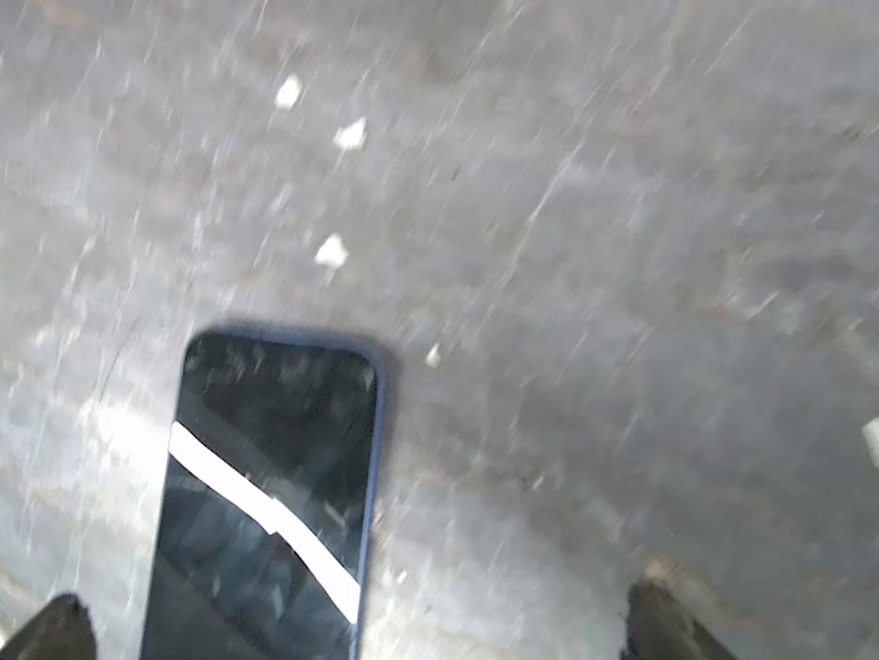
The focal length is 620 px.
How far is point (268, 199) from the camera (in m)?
0.231
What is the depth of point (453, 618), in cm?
20.0
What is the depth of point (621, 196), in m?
0.211
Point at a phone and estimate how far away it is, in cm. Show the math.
Position in the image: (273, 438)
Edge pixels: (152, 572), (359, 600)
Span in pixels = sqrt((359 - 152)^2 + (600 - 572)^2) = 209 px
Physical span: about 7.1 cm
Depth = focal length * physical span / span in pixels = 620 * 7.1 / 209 = 21.1 cm
